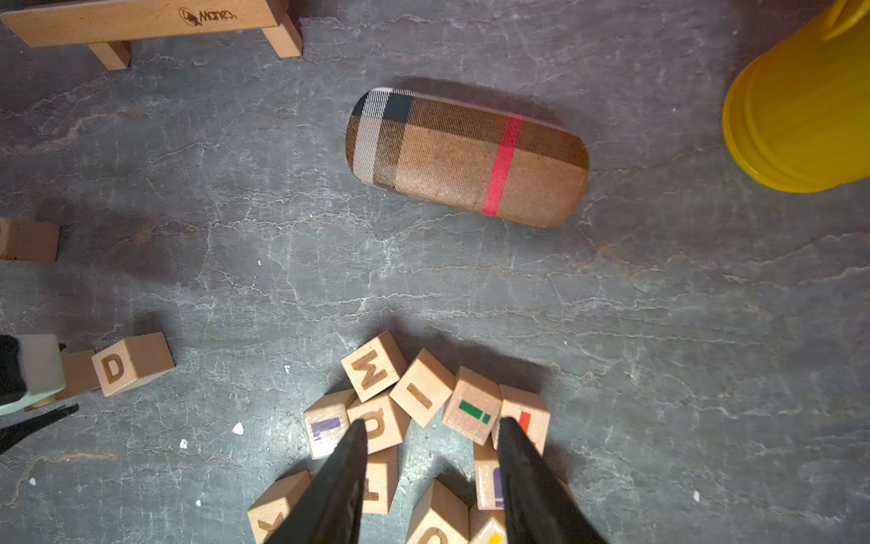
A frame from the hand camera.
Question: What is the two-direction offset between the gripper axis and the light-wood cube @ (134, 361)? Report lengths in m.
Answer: left 0.217 metres / down 0.069 metres

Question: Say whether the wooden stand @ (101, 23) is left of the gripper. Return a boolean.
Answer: true

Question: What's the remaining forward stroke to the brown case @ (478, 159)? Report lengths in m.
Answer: 0.135 metres

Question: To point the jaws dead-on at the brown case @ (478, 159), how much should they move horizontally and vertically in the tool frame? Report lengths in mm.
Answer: right 29 millimetres / up 59 millimetres

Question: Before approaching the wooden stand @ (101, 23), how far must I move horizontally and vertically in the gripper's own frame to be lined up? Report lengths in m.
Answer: left 0.225 metres / up 0.133 metres

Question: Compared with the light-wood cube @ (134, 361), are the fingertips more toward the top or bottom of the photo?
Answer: bottom

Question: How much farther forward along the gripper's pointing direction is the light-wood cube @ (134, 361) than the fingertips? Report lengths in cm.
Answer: 10.6 centimetres

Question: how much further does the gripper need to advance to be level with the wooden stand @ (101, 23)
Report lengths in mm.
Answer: 188 millimetres

